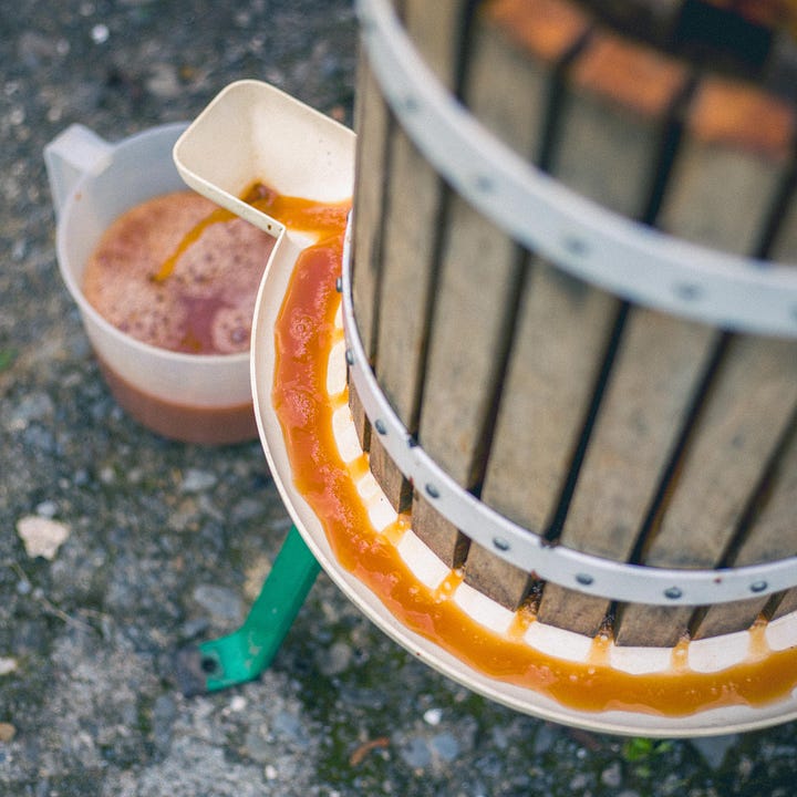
- the small stone seen at column 41, row 536 width estimate (cm): 3.5
